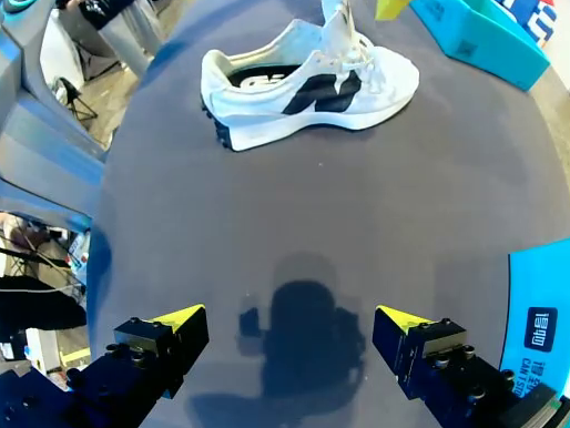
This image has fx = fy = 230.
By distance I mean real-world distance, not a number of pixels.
> Estimate the distance that separates the spot at 468,170 and the spot at 425,160.
8 centimetres.
> Along the viewing direction, how far away is the spot at 468,170?
25 centimetres.
> distance from camera to the spot at 360,211?
25 centimetres.
> Quick one: depth of the spot at 298,40?
22 centimetres.
